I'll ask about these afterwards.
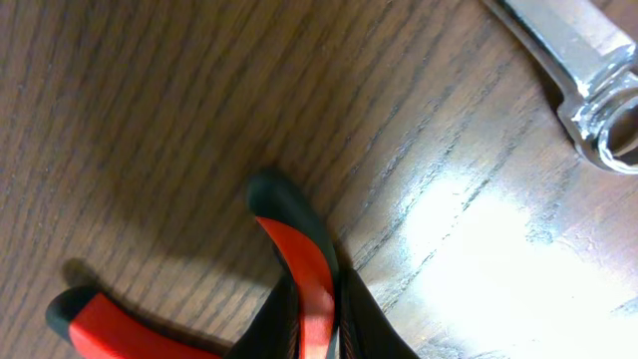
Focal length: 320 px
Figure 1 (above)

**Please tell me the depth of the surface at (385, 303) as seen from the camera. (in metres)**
Around 0.098 m.

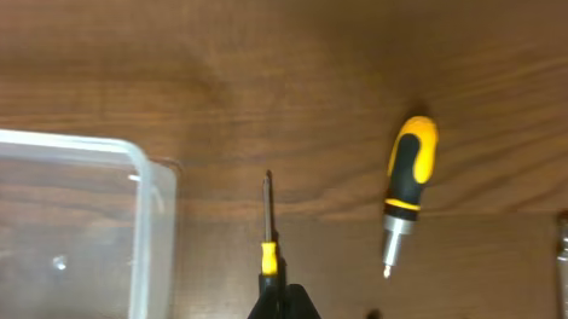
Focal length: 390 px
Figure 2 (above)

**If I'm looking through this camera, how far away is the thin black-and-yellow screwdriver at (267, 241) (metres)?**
It's 0.301 m away.

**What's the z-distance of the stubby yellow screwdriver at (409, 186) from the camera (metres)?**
The stubby yellow screwdriver at (409, 186) sits about 0.279 m away.

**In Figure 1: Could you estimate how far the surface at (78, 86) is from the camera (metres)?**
Close to 0.078 m.

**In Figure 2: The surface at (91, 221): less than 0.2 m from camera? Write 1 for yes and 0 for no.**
0

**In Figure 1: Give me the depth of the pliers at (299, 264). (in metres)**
Estimated at 0.083 m.

